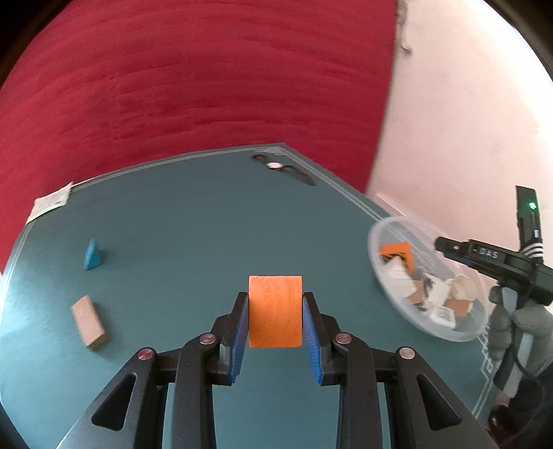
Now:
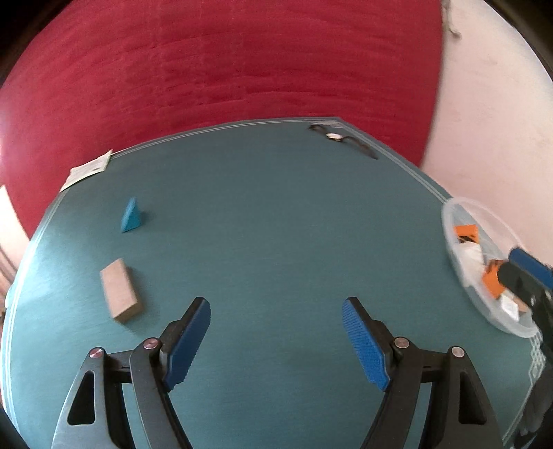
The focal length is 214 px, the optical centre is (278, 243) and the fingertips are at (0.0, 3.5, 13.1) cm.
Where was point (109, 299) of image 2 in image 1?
[81, 330]
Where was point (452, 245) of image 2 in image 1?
[377, 266]
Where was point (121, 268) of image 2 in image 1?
[88, 303]
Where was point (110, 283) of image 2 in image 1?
[80, 316]
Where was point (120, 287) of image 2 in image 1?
[90, 320]
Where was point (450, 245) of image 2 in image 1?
[374, 266]
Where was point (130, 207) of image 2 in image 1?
[91, 246]
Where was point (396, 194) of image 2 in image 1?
[329, 221]
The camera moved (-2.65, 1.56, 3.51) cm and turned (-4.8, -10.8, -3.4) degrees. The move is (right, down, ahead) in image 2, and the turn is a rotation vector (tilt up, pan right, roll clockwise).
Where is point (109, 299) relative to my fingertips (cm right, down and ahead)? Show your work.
In image 1: (81, 330)
Lens distortion: too large to triangulate
Depth by eye ≈ 13.6 cm
Right of the camera ≈ -14.4 cm
Down from the camera ≈ 4.8 cm
From the fingertips = (right, down, depth) - fingertips = (-14.4, 4.8, 13.6) - (0.0, 3.5, 13.1) = (-14.4, 1.3, 0.5) cm
Between the fingers? no
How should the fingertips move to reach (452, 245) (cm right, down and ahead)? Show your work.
In image 1: (377, 266)
Lens distortion: too large to triangulate
Depth by eye ≈ 16.3 cm
Right of the camera ≈ 17.7 cm
Down from the camera ≈ 0.2 cm
From the fingertips = (right, down, depth) - fingertips = (17.7, 0.2, 16.3) - (0.0, 3.5, 13.1) = (17.7, -3.3, 3.2) cm
Between the fingers? no
